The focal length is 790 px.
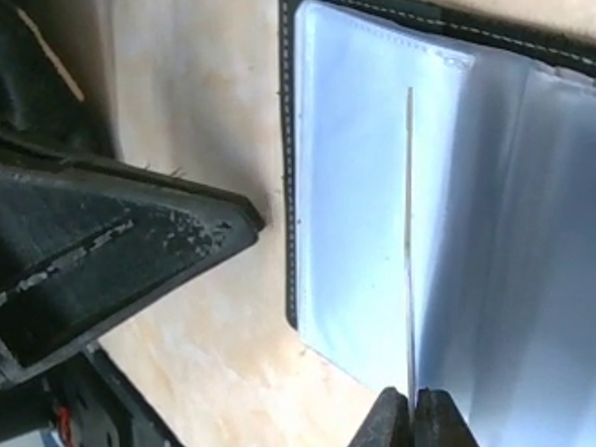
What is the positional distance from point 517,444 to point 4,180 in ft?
0.509

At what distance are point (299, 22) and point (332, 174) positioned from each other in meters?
0.038

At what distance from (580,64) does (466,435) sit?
7.2 centimetres

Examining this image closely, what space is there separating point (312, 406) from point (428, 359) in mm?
89

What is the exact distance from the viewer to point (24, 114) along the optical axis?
333mm

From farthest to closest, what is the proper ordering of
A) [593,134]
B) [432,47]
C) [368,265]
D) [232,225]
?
[232,225] > [368,265] > [432,47] > [593,134]

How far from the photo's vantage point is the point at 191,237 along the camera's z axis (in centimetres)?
24.4

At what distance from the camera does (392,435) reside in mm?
112

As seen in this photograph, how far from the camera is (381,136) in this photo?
0.595 feet

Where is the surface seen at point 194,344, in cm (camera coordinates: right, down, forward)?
(-4.0, 4.9, 32.6)

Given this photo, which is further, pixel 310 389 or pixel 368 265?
pixel 310 389

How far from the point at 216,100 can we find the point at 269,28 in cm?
4.2

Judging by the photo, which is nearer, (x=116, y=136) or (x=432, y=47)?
(x=432, y=47)

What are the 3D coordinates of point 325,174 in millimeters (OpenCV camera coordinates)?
(8, -12, 204)

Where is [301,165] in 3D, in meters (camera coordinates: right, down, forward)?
(0.002, -0.015, 0.213)

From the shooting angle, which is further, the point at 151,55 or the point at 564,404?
the point at 151,55

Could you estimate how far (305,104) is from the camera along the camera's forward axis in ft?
0.670

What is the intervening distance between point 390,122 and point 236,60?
0.085m

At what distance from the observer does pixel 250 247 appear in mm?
247

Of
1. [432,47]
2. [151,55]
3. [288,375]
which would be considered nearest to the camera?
[432,47]

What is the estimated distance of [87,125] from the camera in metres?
0.341

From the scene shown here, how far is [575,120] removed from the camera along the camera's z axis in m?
0.139

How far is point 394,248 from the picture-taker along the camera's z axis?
0.185 metres
